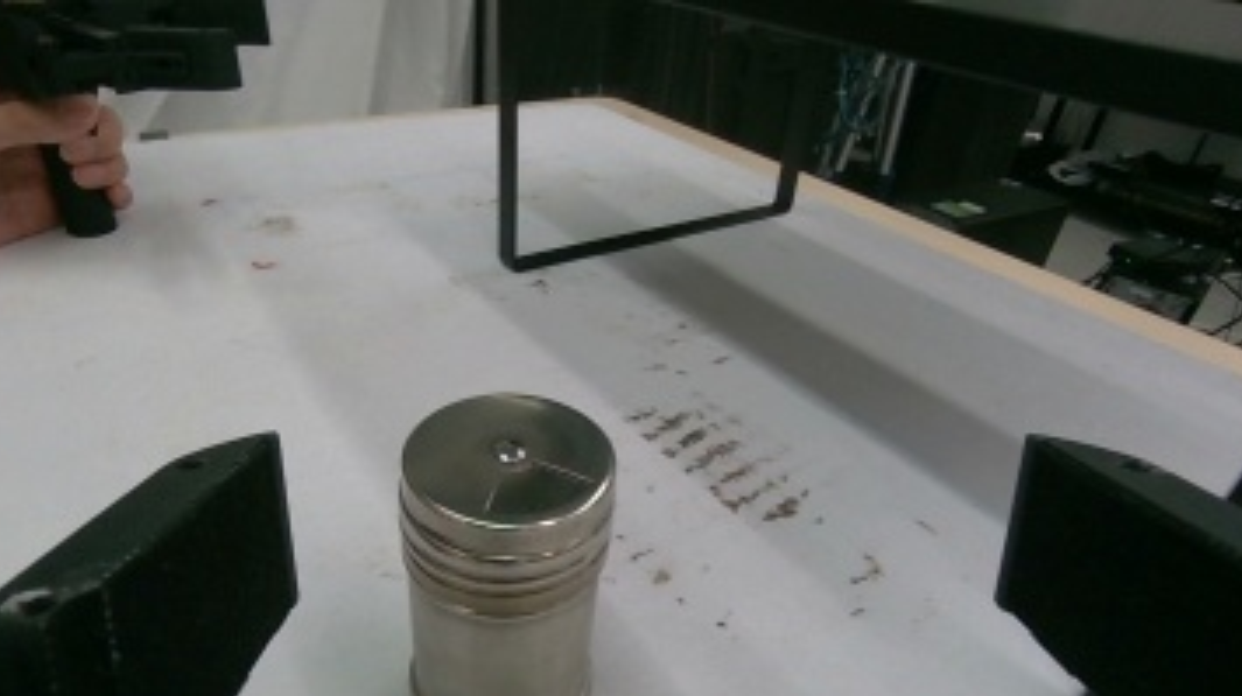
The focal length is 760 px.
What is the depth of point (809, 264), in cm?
42.4
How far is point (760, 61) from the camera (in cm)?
187.0
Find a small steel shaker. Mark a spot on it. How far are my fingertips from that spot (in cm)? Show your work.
Where the fingertips would meet: pixel (633, 462), depth ≈ 11.2 cm
Small steel shaker: pixel (509, 456), depth ≈ 14.3 cm
Forward = object depth - fingertip depth = 14.3 - 11.2 = 3.1 cm
Right of the fingertips ≈ -2.1 cm
Down from the fingertips ≈ 0.1 cm
Straight-line distance = √(forward² + right² + down²) = √(3.1² + (-2.1)² + 0.1²) = 3.7 cm
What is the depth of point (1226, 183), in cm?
239.8
